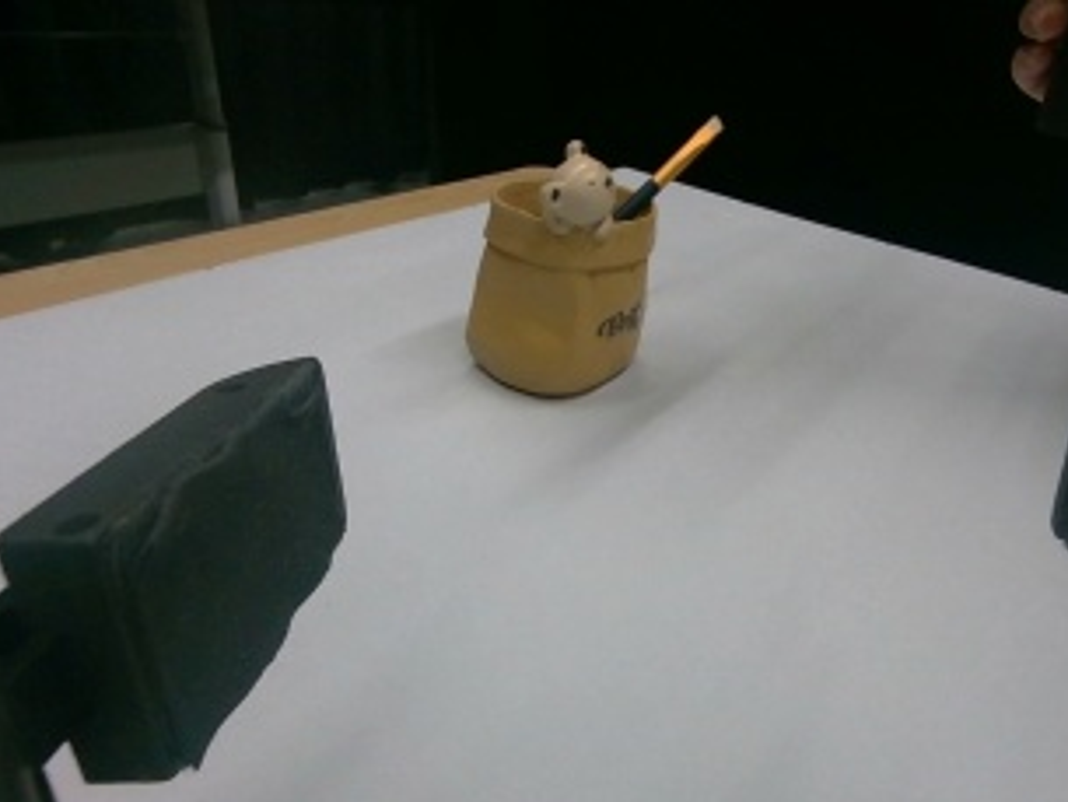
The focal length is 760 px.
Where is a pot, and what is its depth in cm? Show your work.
Position in the image: (562, 295)
Endpoints: (478, 278), (643, 309)
Size in pixels = √((643 - 478)² + (309 - 278)²) = 168 px
Physical size ≈ 7.3 cm
Depth = focal length · physical size / size in pixels = 760 · 7.3 / 168 = 33.0 cm
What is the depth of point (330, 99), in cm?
238.6
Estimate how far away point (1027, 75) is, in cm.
34.8
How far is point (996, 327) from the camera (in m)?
0.491
